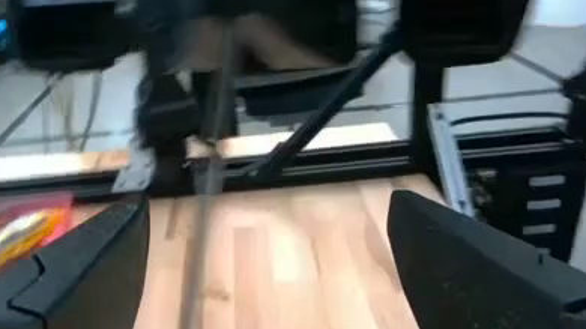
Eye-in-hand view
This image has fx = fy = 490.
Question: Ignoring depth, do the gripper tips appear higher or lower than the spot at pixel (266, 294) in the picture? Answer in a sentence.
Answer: The gripper tips are higher in the picture.

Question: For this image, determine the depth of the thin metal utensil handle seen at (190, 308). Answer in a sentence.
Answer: From the viewpoint of this photo, the thin metal utensil handle seen at (190, 308) is 50.6 cm away.

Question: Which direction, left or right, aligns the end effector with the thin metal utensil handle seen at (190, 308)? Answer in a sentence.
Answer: To bring the tool in line with the thin metal utensil handle seen at (190, 308), nudge it left.

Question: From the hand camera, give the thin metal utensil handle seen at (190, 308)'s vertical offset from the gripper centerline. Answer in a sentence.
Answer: In the gripper frame, the vertical correction needed to align with the thin metal utensil handle seen at (190, 308) is 29.6 cm down.

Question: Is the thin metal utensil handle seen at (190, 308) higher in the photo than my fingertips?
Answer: No.

